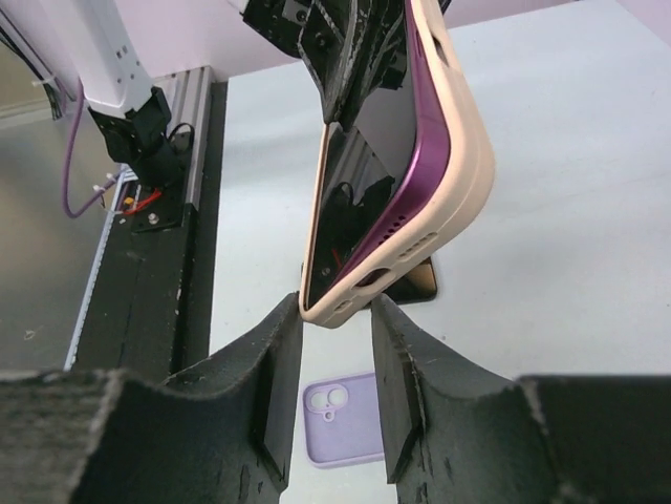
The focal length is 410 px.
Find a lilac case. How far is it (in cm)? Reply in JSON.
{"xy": [343, 433], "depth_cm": 37.0}
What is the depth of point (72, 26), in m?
0.400
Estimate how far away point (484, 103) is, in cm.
60.4
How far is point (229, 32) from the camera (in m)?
0.745
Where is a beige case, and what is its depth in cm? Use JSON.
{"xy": [462, 193], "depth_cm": 8.1}
